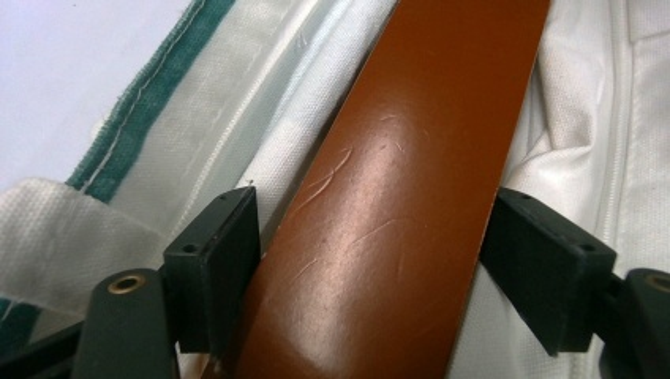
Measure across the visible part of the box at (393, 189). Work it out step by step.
Actual size ≈ 4.6 cm
Opposite edges: (311, 167), (487, 215)
Apparent size = sqrt((487 - 311)^2 + (215 - 167)^2) = 182 px
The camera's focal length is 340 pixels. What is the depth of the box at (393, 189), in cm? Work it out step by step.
Depth = focal length * actual size / apparent size = 340 * 4.6 / 182 = 8.6 cm
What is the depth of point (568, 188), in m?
0.114
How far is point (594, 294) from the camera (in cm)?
6.4
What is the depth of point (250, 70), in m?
0.115
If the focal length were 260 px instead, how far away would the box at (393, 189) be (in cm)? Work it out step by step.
Depth = focal length * actual size / apparent size = 260 * 4.6 / 182 = 6.6 cm
